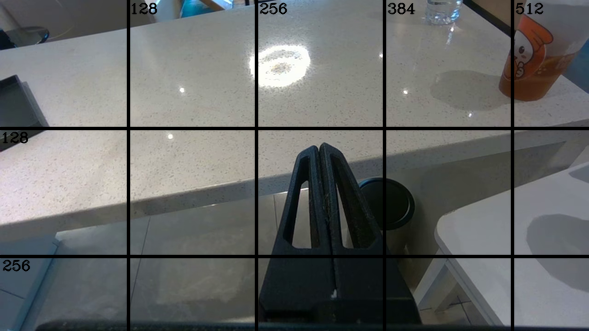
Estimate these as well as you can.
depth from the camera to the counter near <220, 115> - 47.8 centimeters
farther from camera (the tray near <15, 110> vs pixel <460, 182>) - pixel <460, 182>
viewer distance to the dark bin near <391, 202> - 96.8 centimeters
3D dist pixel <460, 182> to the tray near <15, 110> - 94.7 centimeters
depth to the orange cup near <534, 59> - 37.6 centimeters
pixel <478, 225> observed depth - 41.4 centimeters
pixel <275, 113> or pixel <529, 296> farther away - pixel <275, 113>
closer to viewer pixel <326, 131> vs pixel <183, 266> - pixel <326, 131>
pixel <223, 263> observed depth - 119.9 centimeters
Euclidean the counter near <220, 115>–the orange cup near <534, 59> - 44.5 centimeters
